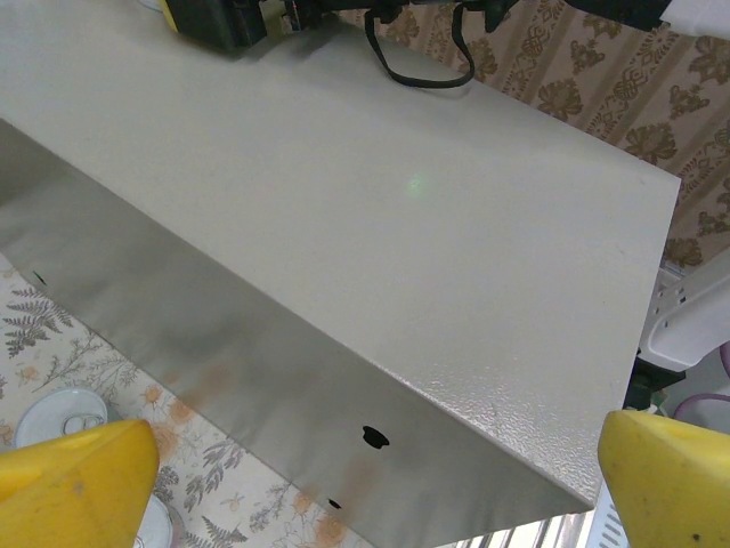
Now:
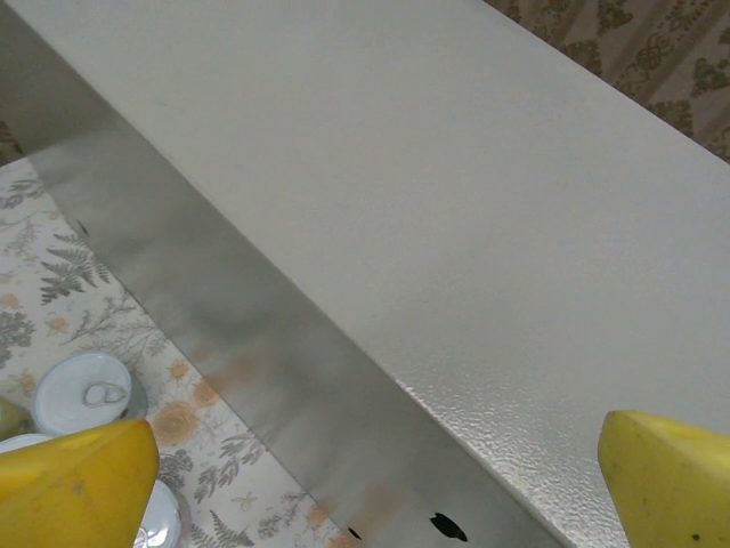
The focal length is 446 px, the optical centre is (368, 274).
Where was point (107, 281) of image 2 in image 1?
[71, 325]
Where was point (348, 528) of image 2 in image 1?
[329, 500]
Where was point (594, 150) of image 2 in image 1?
[449, 124]
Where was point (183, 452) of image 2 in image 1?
[167, 468]
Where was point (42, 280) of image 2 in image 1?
[7, 335]
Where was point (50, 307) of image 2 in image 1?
[18, 359]
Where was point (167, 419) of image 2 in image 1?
hidden
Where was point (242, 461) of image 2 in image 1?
[225, 466]
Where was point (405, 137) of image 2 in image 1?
[290, 136]
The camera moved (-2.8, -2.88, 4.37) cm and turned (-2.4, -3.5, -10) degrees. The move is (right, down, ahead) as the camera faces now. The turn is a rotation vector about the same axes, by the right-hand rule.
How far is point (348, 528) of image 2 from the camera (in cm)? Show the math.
Match in image 1: (329, 500)
Lens distortion: small
Without the rotation = (329, 500) rotated by (2.4, 3.5, 10) degrees = (321, 468)
Shift in y = 468 - 528 = -60 px
Pixels from centre = 468 - 274 = 194 px
Depth = (focal length · move down - pixels from centre · move ahead) / shift = (446 · (-2.88) - 194 · 4.37) / (-60) = (-1284.48 - 847.78) / (-60) = -2132.26 / (-60) = 35.5 cm
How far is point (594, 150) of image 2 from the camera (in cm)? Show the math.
Match in image 1: (449, 124)
Lens distortion: small
Without the rotation = (449, 124) rotated by (2.4, 3.5, 10) degrees = (506, 120)
Shift in x = 506 - 594 = -88 px
Pixels from centre = 506 - 368 = 138 px
Depth = (focal length · move right - pixels from centre · move ahead) / shift = (446 · (-2.8) - 138 · 4.37) / (-88) = (-1248.8 - 603.06) / (-88) = -1851.86 / (-88) = 21.0 cm
